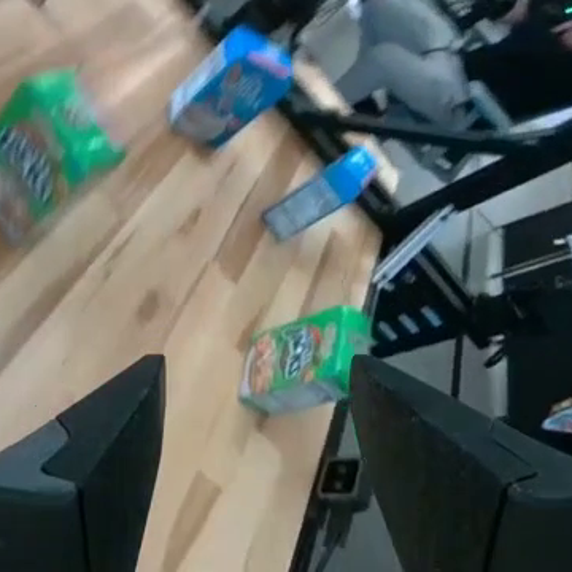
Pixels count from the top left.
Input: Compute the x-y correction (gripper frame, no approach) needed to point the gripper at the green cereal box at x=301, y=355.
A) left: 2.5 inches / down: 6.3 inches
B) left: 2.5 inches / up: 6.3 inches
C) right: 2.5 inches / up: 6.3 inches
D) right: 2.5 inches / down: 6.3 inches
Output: D)
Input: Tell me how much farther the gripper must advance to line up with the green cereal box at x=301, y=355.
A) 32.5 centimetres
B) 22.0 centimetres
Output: A)
